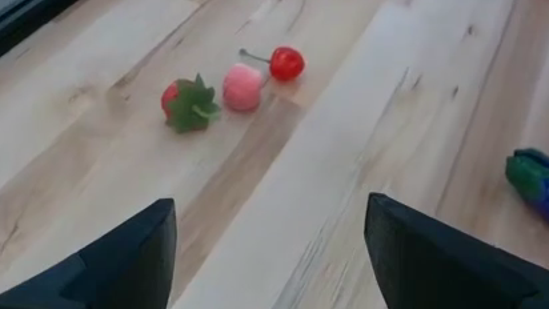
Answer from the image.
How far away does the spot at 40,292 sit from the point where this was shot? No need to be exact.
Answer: Around 6 cm.
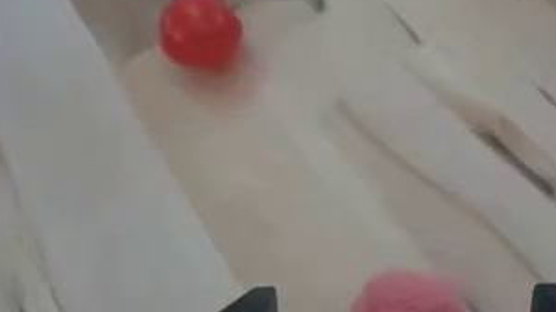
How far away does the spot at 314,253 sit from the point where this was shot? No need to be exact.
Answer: Around 16 cm.
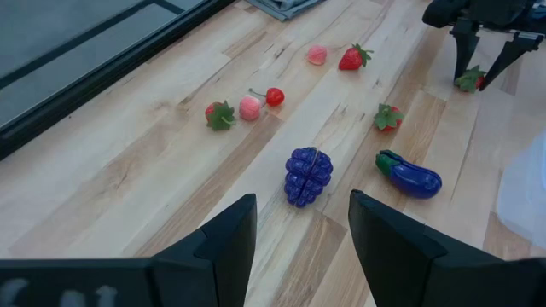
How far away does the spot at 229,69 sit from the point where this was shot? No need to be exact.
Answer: Around 41 cm.
